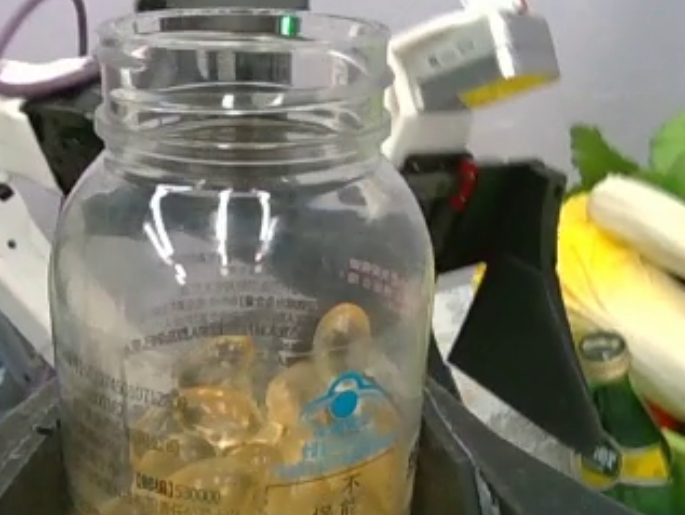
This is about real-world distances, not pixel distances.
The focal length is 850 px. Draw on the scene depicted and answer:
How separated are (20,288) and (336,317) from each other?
52.9cm

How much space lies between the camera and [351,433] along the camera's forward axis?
0.10m

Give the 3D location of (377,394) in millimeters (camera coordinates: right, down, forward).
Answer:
(4, 16, 101)

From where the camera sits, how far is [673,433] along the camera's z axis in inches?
22.04

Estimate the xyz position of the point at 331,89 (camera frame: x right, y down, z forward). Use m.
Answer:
(-0.001, -0.017, 0.088)

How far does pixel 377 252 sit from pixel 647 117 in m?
0.82

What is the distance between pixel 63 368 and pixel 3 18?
776 mm

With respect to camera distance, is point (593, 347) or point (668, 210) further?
point (668, 210)

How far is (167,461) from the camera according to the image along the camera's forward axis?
0.10 m

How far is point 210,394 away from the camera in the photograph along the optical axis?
94 mm

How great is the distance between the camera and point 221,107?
0.285ft

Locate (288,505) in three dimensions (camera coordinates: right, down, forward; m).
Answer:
(-0.006, 0.029, 0.099)

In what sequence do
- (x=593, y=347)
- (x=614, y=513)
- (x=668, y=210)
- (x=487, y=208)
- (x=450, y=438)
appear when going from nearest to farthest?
(x=614, y=513) < (x=450, y=438) < (x=487, y=208) < (x=593, y=347) < (x=668, y=210)

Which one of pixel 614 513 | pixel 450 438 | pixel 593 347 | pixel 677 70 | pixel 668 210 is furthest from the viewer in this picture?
pixel 677 70

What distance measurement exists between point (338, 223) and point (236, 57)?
0.071 ft

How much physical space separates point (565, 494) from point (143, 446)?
0.05 meters

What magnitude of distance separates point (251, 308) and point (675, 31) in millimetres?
814

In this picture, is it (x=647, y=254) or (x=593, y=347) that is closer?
(x=593, y=347)

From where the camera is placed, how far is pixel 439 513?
108mm

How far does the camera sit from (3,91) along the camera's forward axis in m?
0.43

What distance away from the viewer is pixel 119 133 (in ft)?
0.31

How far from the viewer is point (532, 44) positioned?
0.31 meters

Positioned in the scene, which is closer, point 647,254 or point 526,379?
point 526,379
